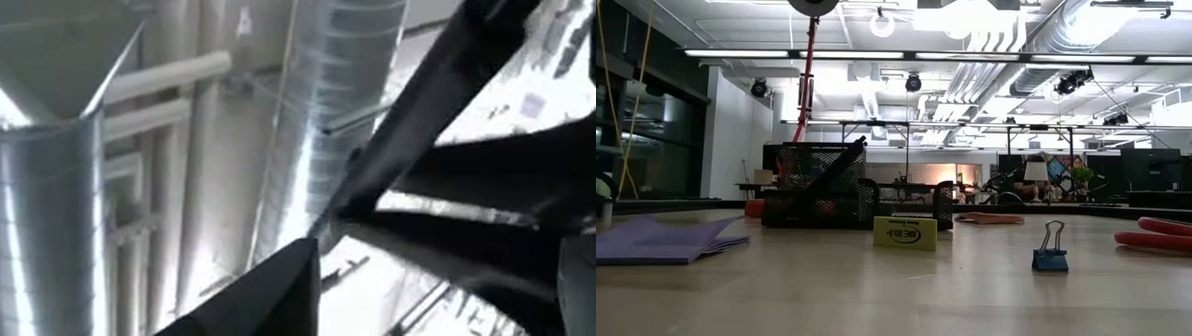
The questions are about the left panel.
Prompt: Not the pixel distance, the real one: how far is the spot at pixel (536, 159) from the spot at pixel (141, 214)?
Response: approx. 9.3 ft

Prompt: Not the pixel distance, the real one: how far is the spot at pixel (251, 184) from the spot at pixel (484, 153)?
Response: approx. 10.3 ft

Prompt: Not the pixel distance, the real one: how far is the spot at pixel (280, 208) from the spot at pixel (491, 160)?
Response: approx. 10.3 ft

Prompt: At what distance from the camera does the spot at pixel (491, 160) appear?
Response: approx. 0.4 ft

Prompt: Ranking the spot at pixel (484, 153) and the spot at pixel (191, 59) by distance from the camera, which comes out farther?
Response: the spot at pixel (191, 59)

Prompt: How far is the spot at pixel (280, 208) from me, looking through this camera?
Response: approx. 10.7 ft

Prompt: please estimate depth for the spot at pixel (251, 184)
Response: approx. 10.7 ft

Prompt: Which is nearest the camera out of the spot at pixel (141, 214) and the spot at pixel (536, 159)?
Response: the spot at pixel (536, 159)

